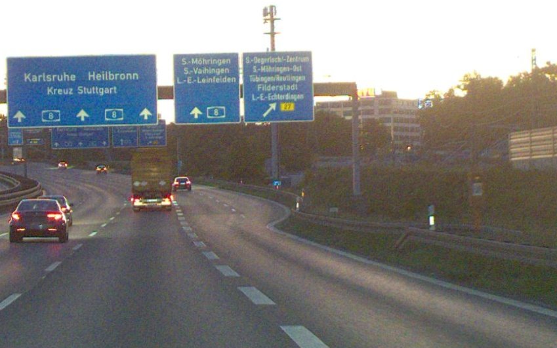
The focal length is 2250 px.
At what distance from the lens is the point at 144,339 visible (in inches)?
924

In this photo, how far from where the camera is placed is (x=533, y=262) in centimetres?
4169

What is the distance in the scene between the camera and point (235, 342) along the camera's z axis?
22.9 metres

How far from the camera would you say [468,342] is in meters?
23.4

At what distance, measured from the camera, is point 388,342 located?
2308 centimetres
